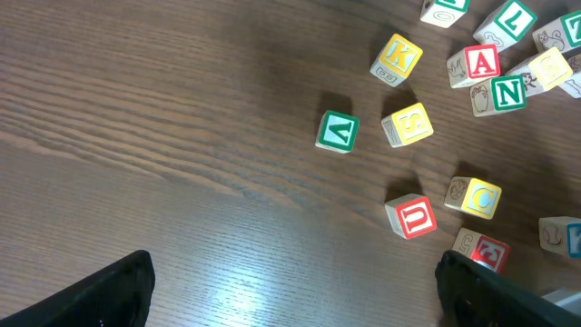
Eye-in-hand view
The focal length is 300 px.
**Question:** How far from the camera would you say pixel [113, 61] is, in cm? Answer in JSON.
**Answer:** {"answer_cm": 28.5}

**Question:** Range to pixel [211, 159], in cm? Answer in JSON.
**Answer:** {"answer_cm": 28.5}

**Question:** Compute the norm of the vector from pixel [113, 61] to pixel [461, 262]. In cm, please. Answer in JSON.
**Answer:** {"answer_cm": 32.7}

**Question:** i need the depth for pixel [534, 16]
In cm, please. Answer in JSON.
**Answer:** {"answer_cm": 26.3}

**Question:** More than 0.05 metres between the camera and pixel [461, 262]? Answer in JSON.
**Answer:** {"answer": true}

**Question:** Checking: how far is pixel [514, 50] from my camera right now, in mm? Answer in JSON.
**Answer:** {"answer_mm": 292}

